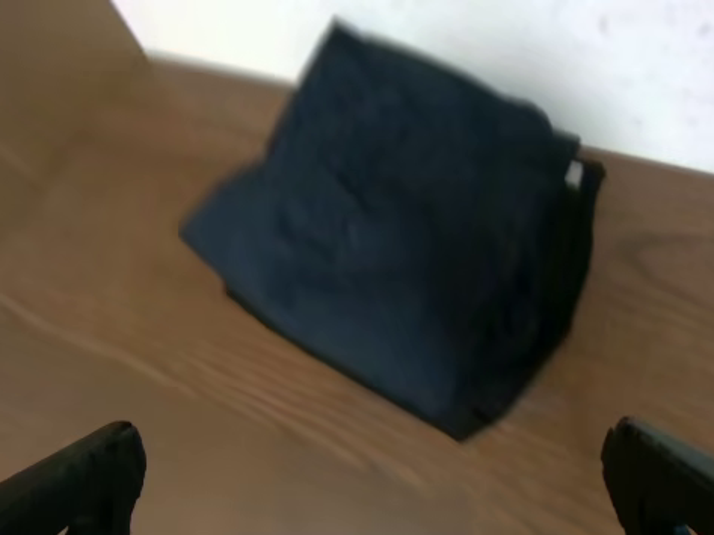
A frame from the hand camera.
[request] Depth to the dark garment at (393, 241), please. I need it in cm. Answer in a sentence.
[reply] That's 38.9 cm.
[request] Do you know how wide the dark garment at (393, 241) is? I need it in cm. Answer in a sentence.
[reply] I'd estimate 29.0 cm.
